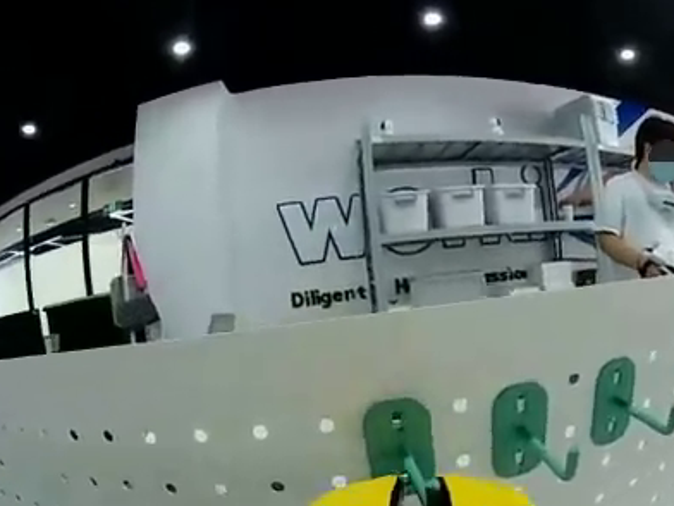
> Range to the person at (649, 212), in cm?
107.1 centimeters
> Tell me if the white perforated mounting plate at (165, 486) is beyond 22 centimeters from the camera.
no
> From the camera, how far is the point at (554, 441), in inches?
4.7 inches
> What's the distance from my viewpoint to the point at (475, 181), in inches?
100.7 inches
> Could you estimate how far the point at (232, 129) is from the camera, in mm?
2589 millimeters
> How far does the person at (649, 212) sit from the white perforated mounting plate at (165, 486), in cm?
165.4 centimeters
